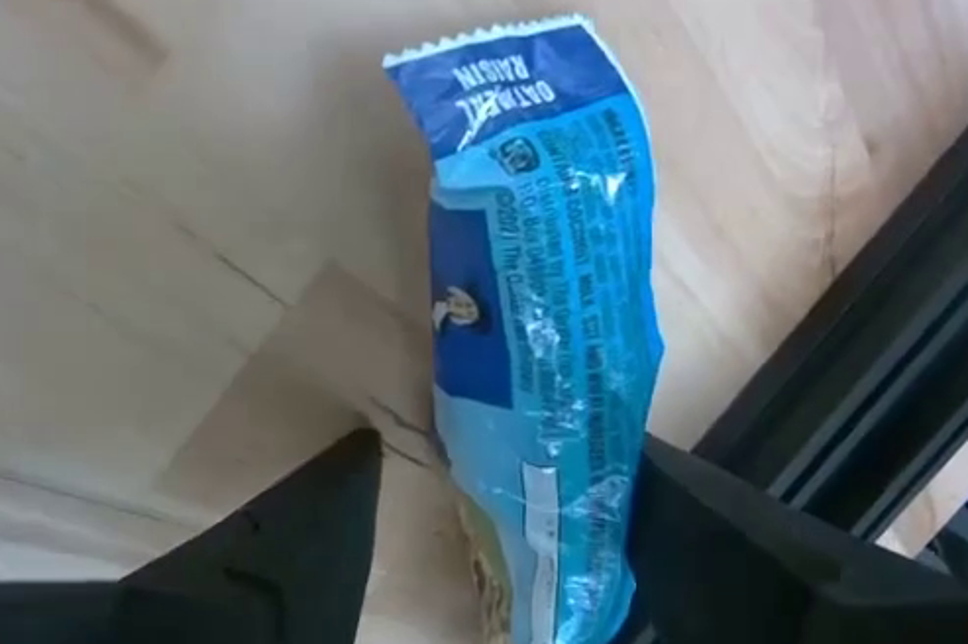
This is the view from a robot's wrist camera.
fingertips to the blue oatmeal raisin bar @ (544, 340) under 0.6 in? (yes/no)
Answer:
No.
